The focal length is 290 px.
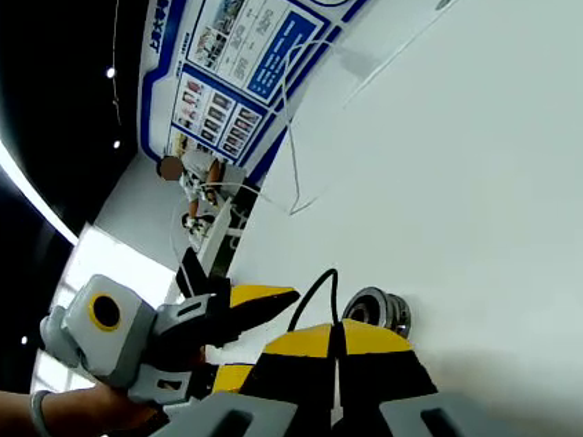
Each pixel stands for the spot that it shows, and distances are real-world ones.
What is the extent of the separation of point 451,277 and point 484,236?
0.090 feet

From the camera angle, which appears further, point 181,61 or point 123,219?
point 123,219

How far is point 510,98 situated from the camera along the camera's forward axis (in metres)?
0.130

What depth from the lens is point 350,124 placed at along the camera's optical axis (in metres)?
0.394

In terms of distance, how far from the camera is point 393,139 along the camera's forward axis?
10.10 inches

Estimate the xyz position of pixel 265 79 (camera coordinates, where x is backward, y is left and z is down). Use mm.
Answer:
(-2501, 279, -1285)

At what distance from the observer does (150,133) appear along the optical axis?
3.801 m

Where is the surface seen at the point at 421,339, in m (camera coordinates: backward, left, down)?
(-0.131, -0.064, 0.065)

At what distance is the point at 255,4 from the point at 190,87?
51.51 inches

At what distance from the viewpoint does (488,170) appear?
134mm

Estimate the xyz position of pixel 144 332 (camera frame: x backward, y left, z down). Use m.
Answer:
(-0.194, 0.116, 0.090)

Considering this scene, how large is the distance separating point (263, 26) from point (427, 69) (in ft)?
7.460

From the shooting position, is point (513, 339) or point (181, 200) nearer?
point (513, 339)

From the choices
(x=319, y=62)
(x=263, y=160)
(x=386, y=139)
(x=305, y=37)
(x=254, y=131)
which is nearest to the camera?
(x=386, y=139)

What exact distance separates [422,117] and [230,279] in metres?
0.578

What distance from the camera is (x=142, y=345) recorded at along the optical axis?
18.8cm

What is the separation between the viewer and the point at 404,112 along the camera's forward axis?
26.0 centimetres

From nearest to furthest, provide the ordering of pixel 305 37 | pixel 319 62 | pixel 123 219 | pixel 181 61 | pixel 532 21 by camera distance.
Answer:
pixel 532 21 < pixel 305 37 < pixel 319 62 < pixel 181 61 < pixel 123 219

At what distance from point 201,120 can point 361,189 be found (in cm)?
339.8

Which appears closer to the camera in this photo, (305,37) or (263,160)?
(305,37)

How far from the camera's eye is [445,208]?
15.6 cm

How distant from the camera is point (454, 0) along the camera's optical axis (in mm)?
250

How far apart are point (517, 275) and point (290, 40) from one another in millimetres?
2471
